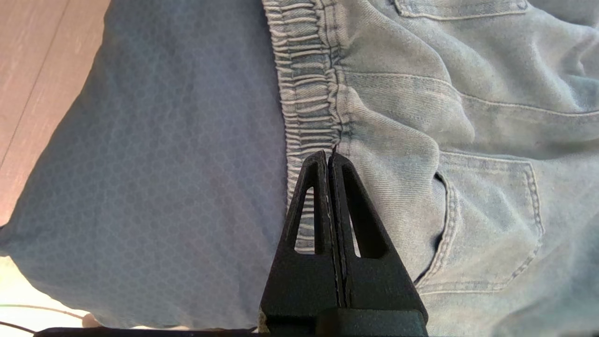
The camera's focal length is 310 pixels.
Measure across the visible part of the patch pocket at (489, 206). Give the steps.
Actual span ≈ 11.2 cm
Edges: (473, 291), (498, 159)
Span in the image = √((498 − 473)² + (291 − 159)²) = 134 px
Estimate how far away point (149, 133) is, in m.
0.215
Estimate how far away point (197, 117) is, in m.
0.219
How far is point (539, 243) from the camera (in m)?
0.261
